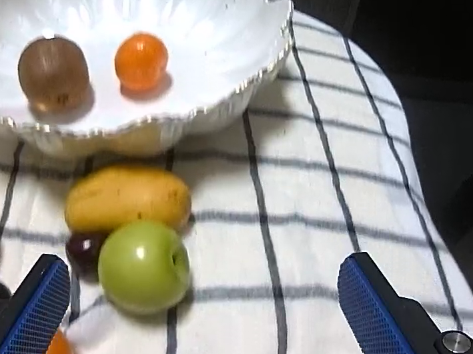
In the image, the brown kiwi is, relative to the small orange seen at (141,61), on the left.
Measured along the camera's axes, the move that sends the white scalloped bowl seen at (231,8) to where the small orange seen at (141,61) is comes to 7.5 centimeters left, 7.1 centimeters down and 8.1 centimeters back.
from the camera's view, the white scalloped bowl seen at (231,8) is, relative to the mango, on the right.
